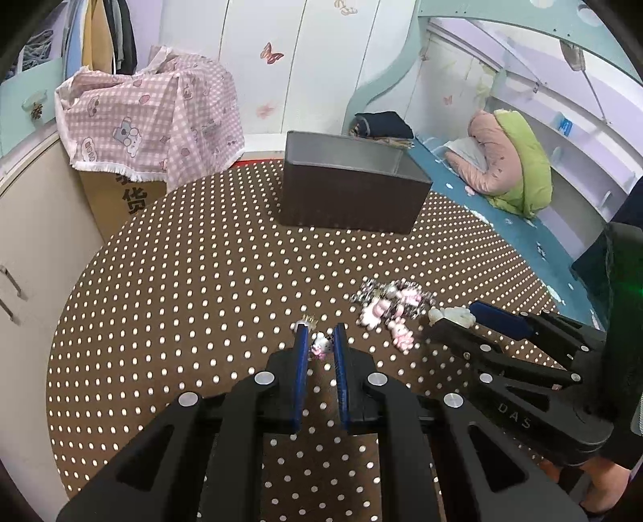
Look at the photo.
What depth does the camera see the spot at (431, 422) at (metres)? Around 0.062 metres.
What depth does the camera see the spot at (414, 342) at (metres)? Around 0.174 metres.
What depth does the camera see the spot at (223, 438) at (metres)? Around 0.049 metres.
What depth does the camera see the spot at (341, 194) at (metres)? Around 0.218 metres.
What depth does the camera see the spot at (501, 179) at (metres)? Around 1.013 metres.
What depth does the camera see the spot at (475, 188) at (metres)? Around 1.150 metres.
